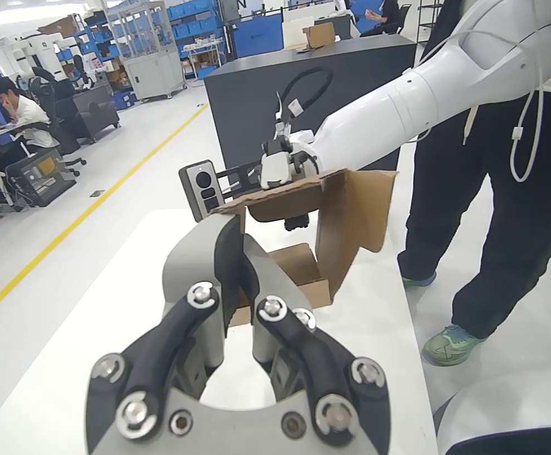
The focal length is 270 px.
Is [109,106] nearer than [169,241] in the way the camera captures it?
No

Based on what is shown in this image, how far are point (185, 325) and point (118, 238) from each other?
1.936 m

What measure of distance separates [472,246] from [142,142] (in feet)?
11.466

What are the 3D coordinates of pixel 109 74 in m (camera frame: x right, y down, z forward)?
(-3.390, -3.191, 5.014)

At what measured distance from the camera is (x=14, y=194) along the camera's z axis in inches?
84.86

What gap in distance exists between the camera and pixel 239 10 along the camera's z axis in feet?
18.804

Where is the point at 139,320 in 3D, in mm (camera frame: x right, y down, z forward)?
(-238, 165, 430)

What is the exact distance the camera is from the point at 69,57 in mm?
3556

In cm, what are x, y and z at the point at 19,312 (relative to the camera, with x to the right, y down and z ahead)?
(-144.2, 48.1, 124.4)

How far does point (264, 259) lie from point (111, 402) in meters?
0.073

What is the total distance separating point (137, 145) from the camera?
3.196 meters

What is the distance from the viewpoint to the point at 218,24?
5413 millimetres

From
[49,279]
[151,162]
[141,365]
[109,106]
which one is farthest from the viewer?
[109,106]

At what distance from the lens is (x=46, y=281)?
4.659 ft

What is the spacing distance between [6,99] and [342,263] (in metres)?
3.429

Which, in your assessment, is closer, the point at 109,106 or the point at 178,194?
the point at 178,194

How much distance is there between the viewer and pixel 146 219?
2.229ft

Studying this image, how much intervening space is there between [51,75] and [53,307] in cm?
341.2

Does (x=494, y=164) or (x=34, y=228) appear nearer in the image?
(x=494, y=164)

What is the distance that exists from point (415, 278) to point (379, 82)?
78.4 cm

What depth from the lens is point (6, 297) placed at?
52.58 inches

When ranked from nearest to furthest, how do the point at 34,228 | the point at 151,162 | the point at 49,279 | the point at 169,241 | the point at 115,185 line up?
the point at 169,241, the point at 49,279, the point at 34,228, the point at 115,185, the point at 151,162

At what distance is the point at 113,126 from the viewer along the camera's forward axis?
13.532 feet
